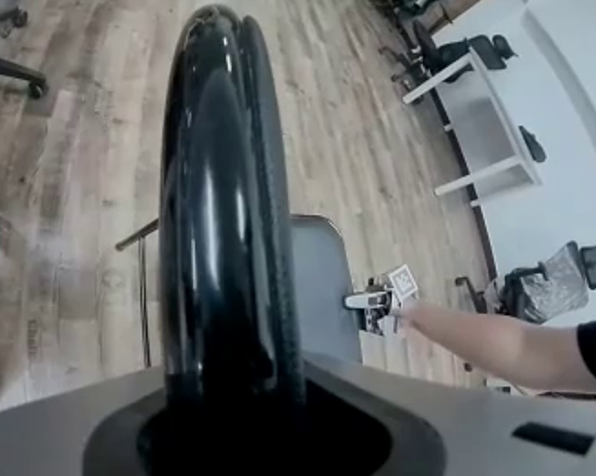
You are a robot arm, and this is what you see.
(1) Depth reading at the surface at (x=412, y=285) in meters?
Solution: 0.64 meters
(2) the depth at the surface at (x=354, y=219) in meters?
Solution: 1.37 meters
(3) closer one? the surface at (x=318, y=26) / the surface at (x=416, y=66)
Solution: The surface at (x=318, y=26)
(4) The surface at (x=412, y=285) is how far from the surface at (x=318, y=26) in meters?
Solution: 2.03 meters
(5) what depth is the surface at (x=319, y=6) at
In meters, please.
Solution: 1.90 meters
(6) Say the depth of the surface at (x=416, y=234). In meters, please.
Solution: 1.74 meters
(7) How distant is the surface at (x=319, y=6) from the surface at (x=416, y=66) in meters?
Solution: 1.07 meters
(8) Given 4 meters, is the surface at (x=485, y=305) nearer the camera than that? True or false?
Solution: True
